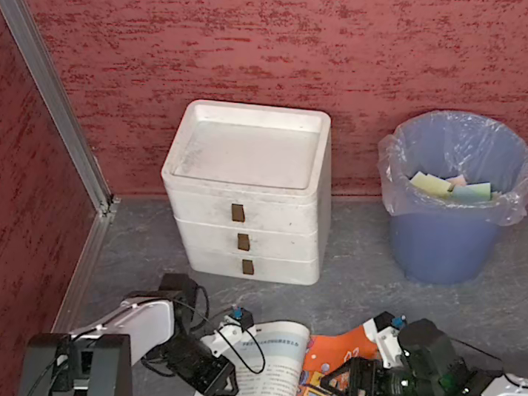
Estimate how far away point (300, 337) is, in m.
0.98
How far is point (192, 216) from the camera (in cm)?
97.0
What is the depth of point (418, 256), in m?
0.98
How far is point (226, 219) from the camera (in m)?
0.95
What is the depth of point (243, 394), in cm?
91.9
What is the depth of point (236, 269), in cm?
105.7
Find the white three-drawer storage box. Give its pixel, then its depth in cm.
(252, 198), 90.8 cm
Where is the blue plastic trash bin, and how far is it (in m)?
(450, 206), 0.845 m
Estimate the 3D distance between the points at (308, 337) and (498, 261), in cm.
43.7
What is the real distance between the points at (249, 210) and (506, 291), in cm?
53.4
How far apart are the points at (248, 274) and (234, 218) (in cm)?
15.6
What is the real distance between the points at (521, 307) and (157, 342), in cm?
70.6
